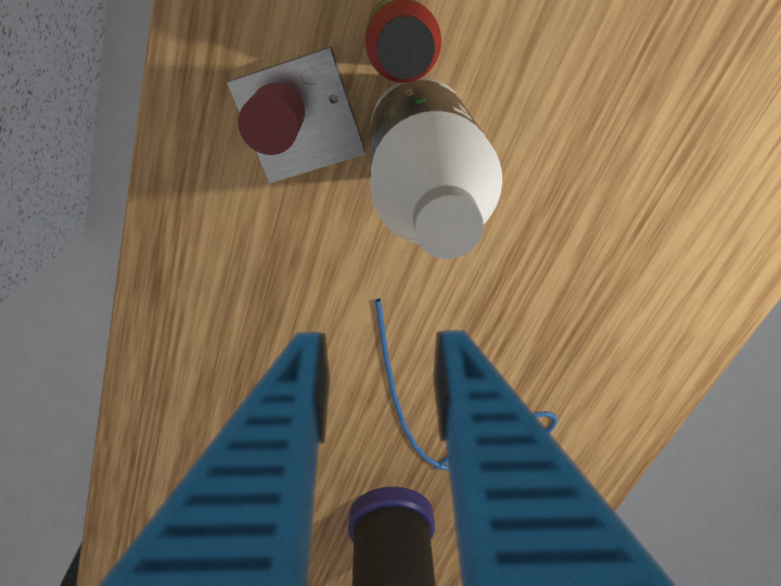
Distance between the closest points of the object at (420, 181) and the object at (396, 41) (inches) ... 0.3 inches
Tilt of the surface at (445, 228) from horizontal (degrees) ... 0°
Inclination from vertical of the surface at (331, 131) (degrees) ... 90°
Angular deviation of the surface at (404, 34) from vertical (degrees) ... 90°
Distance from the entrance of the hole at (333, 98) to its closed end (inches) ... 0.3 inches
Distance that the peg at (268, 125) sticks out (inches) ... 1.7 inches
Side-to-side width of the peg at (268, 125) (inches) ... 1.4 inches
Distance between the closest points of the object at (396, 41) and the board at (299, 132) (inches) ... 0.9 inches
